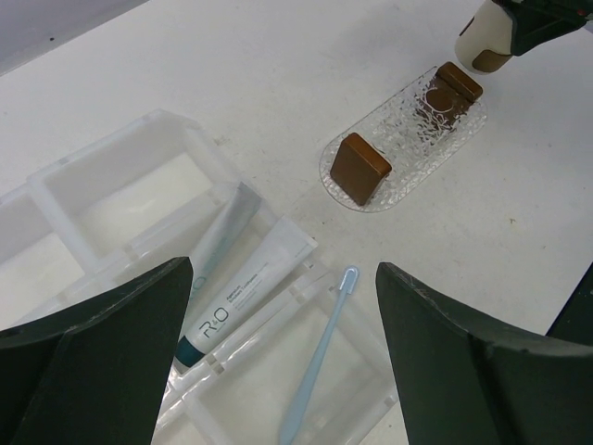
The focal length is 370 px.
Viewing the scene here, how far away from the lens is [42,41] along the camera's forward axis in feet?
1.615

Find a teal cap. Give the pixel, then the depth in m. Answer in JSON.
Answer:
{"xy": [190, 350], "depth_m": 0.336}

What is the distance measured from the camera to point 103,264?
0.311 meters

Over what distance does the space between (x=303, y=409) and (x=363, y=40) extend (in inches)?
20.28

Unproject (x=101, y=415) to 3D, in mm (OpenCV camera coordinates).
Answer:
(-45, 44, 84)

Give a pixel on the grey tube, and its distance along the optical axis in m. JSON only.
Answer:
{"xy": [227, 232], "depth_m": 0.355}

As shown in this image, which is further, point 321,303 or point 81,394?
point 321,303

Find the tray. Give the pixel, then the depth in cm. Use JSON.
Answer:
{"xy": [412, 139], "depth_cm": 49.3}

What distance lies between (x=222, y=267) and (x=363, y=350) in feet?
0.571

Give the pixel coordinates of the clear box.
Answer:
(102, 176)

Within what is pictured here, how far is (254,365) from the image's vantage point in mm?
368

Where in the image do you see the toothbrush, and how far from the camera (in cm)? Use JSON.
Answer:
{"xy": [318, 361], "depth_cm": 35.2}

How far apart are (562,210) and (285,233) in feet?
1.260

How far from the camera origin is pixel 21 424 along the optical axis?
0.063 meters

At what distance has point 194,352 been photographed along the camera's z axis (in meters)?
0.337

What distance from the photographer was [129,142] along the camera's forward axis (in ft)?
1.227

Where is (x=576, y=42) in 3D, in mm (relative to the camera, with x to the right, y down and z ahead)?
(472, -309, 604)

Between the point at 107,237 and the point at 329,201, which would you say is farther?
the point at 329,201

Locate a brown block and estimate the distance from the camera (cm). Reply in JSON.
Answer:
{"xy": [362, 166], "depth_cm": 38.7}

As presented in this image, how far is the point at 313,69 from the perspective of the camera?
523mm

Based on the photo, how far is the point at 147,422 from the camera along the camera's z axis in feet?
0.360

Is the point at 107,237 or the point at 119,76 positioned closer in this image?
the point at 107,237

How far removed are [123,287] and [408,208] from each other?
40.1 centimetres
